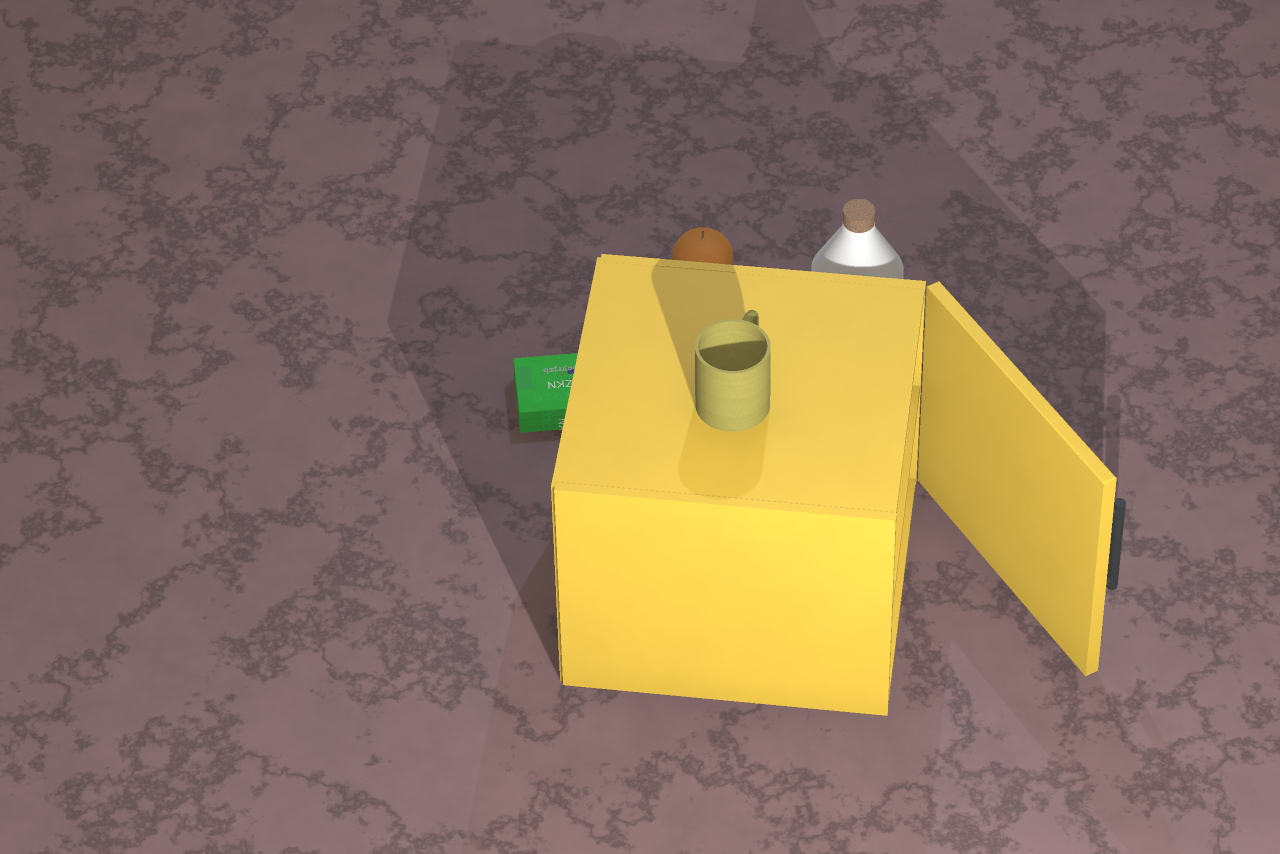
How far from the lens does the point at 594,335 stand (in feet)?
12.940

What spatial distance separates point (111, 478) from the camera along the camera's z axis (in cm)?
420.2

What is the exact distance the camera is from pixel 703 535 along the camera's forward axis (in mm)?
3830

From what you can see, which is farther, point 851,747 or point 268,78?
point 268,78

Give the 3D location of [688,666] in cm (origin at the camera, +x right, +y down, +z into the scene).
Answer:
(4.5, 22.3, 396.8)

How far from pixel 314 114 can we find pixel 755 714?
37.38 inches

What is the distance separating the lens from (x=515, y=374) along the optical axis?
13.938 feet

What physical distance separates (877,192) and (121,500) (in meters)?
0.868

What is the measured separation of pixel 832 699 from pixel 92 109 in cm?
113.8

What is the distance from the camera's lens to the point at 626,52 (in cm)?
461.7

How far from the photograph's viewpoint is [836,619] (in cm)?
389.0

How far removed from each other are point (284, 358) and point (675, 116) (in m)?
0.532

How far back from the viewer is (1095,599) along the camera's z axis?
3.927 meters

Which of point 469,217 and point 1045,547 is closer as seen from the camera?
point 1045,547

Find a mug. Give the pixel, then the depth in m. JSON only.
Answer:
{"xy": [733, 373], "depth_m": 3.803}

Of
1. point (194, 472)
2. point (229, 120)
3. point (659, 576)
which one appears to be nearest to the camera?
point (659, 576)

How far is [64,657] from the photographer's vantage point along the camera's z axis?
13.274 ft

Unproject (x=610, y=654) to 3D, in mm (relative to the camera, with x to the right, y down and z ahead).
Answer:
(-27, 212, 3970)
